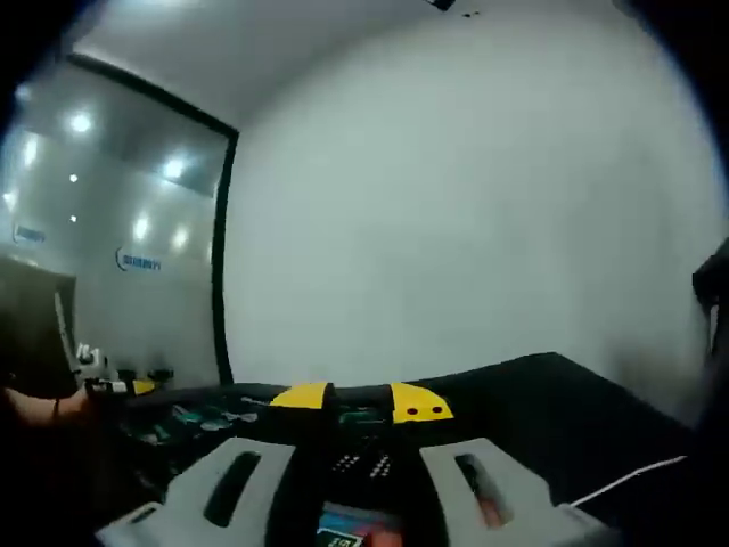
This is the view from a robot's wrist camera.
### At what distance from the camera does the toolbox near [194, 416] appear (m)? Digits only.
0.287

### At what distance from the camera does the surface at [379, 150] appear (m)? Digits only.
0.744

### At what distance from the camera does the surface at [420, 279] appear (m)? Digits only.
0.625

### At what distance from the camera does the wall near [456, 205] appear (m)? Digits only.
0.602

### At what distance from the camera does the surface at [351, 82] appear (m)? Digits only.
0.881

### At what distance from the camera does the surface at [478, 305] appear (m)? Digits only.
0.543

